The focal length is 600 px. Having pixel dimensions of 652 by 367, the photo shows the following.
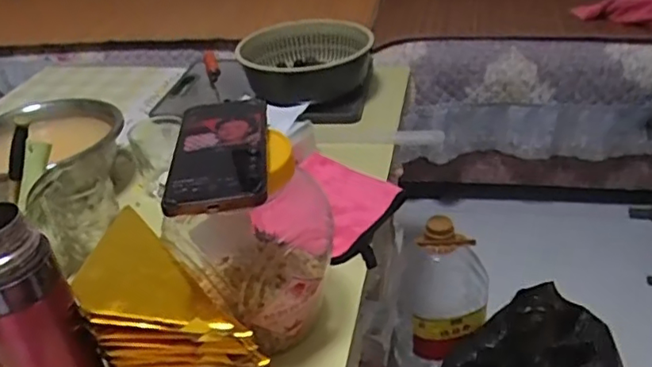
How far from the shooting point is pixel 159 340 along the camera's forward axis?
441 millimetres

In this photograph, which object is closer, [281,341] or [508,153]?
[281,341]

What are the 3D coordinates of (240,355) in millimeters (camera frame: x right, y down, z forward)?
(-64, 129, 452)

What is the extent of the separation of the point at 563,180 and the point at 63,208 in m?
1.193

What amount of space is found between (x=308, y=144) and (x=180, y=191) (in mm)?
398

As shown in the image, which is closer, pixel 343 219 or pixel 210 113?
pixel 210 113

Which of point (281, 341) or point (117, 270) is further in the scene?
point (281, 341)

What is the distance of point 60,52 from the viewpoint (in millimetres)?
1558

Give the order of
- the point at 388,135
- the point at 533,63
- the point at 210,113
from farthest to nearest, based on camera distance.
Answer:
the point at 533,63 → the point at 388,135 → the point at 210,113

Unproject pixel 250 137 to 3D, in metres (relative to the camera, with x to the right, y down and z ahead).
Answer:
(-0.060, -0.037, 0.477)

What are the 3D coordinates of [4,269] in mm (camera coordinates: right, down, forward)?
(-214, 57, 401)

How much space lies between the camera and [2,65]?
5.272ft

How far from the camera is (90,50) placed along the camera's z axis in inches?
60.94

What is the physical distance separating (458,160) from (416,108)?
0.634ft

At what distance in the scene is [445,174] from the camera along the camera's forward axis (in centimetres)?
148.2

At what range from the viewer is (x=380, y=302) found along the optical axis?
1031mm

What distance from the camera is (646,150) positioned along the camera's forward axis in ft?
4.625

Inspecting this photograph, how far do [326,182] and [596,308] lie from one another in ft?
3.930

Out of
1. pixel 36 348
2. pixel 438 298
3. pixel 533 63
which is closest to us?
pixel 36 348

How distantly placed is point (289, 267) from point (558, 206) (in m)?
1.133

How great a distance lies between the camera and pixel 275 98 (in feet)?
3.184

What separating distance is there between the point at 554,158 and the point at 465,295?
57.8 cm

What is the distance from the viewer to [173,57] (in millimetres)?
1580
